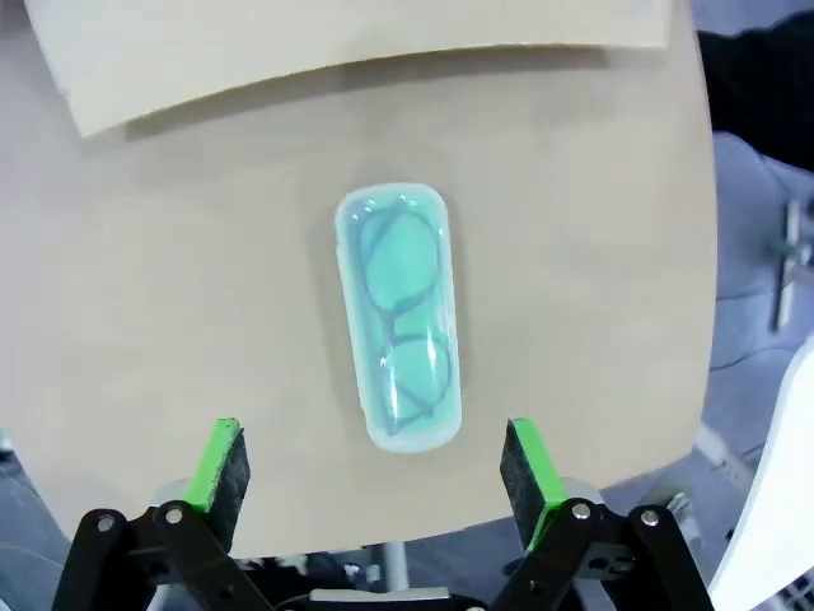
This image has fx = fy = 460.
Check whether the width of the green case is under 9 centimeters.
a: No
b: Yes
b: Yes

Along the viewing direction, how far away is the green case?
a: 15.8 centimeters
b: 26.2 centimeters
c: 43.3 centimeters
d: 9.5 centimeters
b: 26.2 centimeters

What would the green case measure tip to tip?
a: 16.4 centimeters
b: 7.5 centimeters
a: 16.4 centimeters

